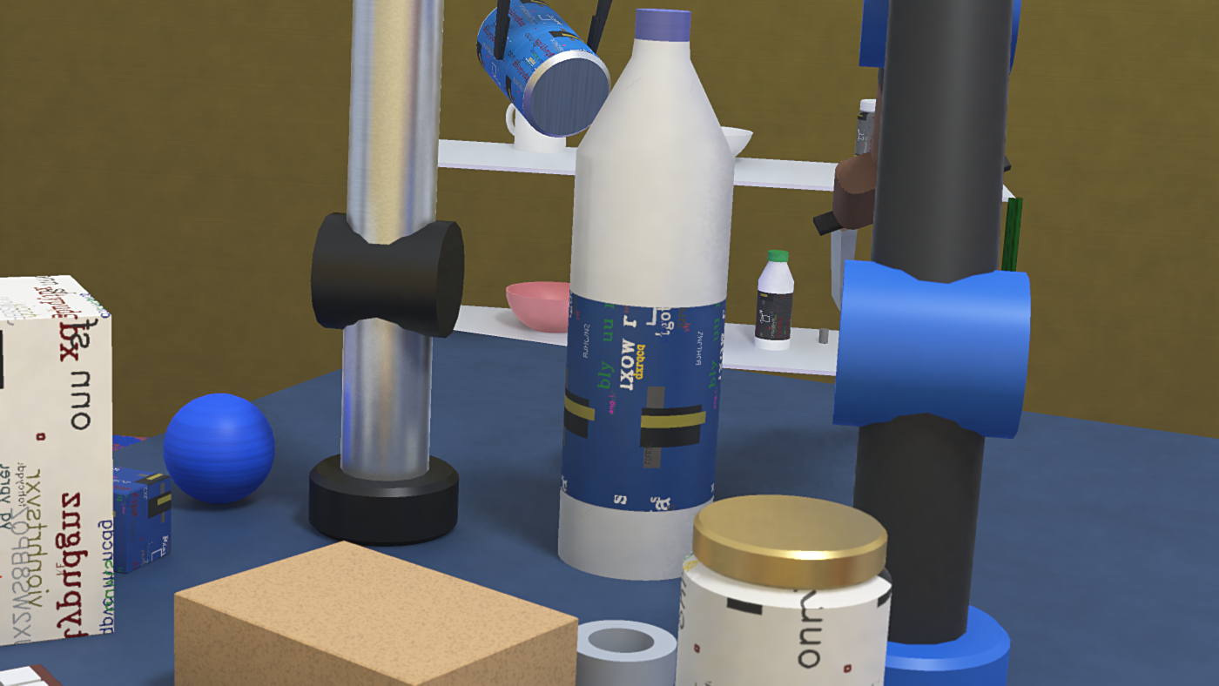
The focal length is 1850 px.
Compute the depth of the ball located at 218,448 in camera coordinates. About 1094 mm.
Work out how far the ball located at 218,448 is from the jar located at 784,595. About 507 mm.
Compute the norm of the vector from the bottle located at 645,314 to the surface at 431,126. About 166 mm.
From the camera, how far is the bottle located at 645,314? About 999 mm.
